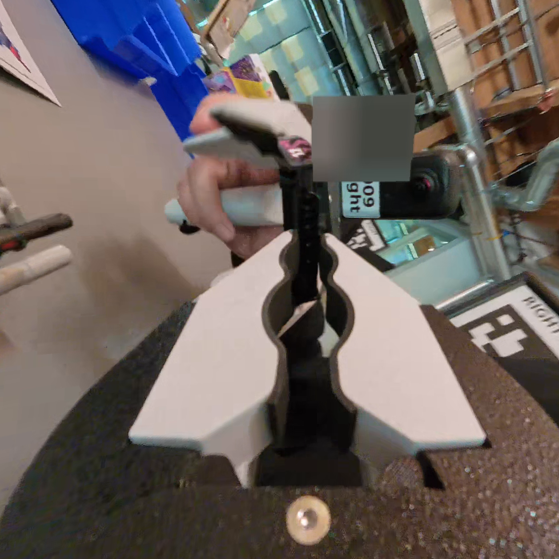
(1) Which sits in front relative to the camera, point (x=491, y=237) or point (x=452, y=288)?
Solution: Point (x=491, y=237)
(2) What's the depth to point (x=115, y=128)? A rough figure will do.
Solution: 0.38 meters
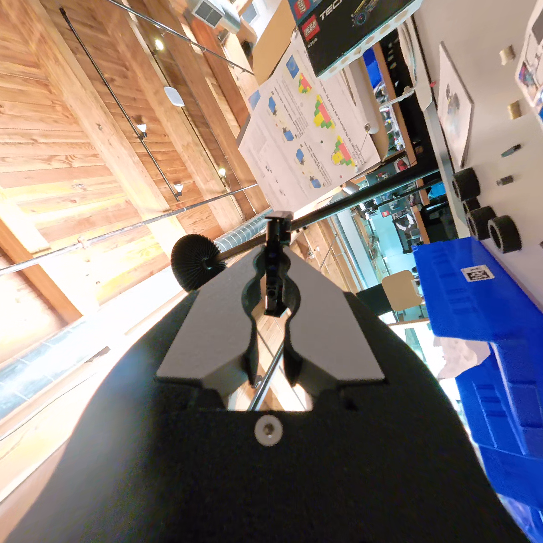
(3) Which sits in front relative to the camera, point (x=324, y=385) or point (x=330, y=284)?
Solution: Point (x=324, y=385)
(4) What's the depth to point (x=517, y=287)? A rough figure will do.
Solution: 0.30 meters
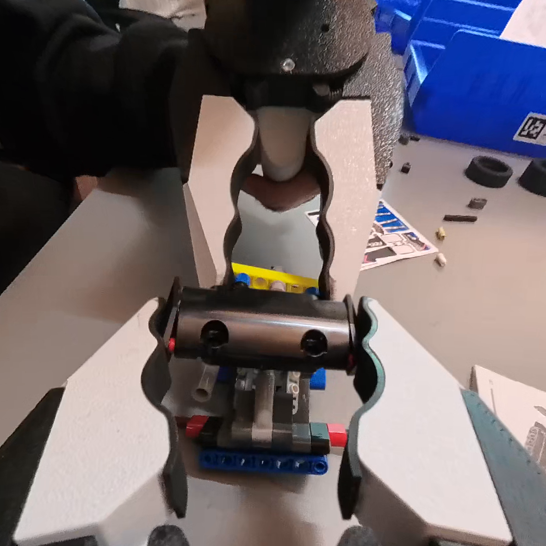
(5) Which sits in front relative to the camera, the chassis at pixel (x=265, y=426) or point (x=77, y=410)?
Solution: Point (x=77, y=410)
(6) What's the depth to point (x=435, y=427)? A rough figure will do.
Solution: 0.08 meters
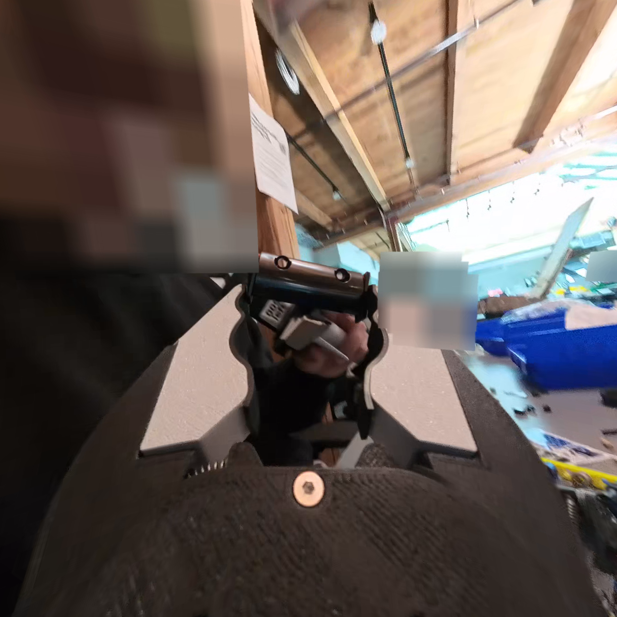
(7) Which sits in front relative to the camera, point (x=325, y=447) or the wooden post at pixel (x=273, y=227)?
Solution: Point (x=325, y=447)
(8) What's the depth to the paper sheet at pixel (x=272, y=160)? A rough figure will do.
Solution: 1.09 meters
